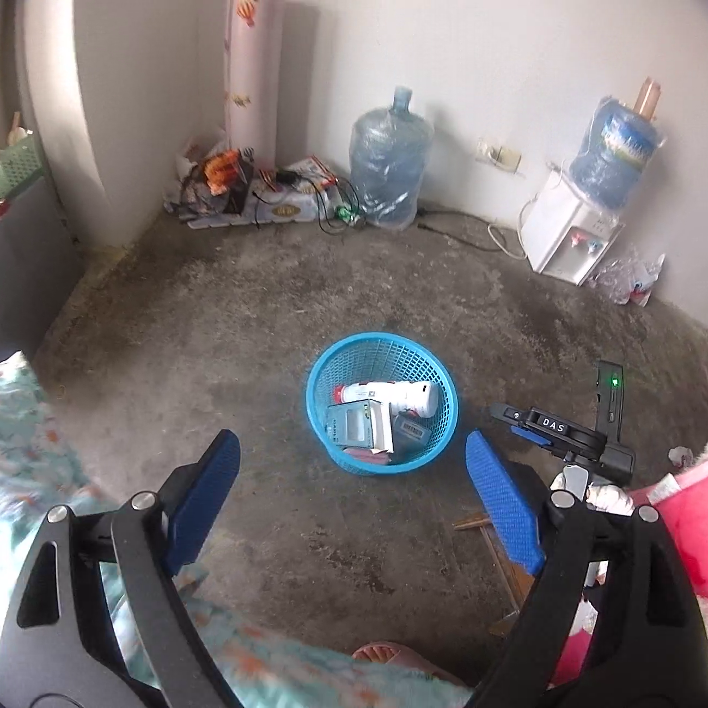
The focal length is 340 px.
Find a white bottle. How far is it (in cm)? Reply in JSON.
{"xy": [405, 396], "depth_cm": 56.5}
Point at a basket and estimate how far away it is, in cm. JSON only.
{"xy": [372, 355], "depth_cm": 62.5}
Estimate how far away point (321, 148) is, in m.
1.14
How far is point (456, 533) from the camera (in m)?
0.61
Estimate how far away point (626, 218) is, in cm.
97.3
